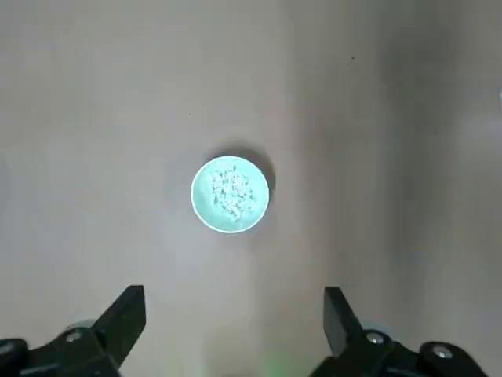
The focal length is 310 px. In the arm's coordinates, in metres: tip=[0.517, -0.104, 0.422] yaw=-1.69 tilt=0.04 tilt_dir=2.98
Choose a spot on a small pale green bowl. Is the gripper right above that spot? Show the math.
Small pale green bowl: pixel (213, 214)
Spot straight below the gripper: (251, 183)
Offset right in the picture ≈ -0.071 m
Offset up in the picture ≈ -0.057 m
Picture right, in the arm's axes = (cos(yaw), sin(yaw)) = (cos(-1.69), sin(-1.69)) = (-0.119, -0.993)
Picture up, in the arm's axes = (-sin(yaw), cos(yaw)) = (0.993, -0.119)
Move = offset right × picture right + offset up × picture up = -0.071 × (-0.119, -0.993) + (-0.057) × (0.993, -0.119) = (-0.048, 0.077) m
Target = tip + move = (0.517, -0.104) + (-0.048, 0.077) = (0.469, -0.027) m
Distance to move = √((-0.048)² + 0.077²) = 0.091 m
Lined up (within 0.02 m)? 0.091 ≥ 0.02, so no
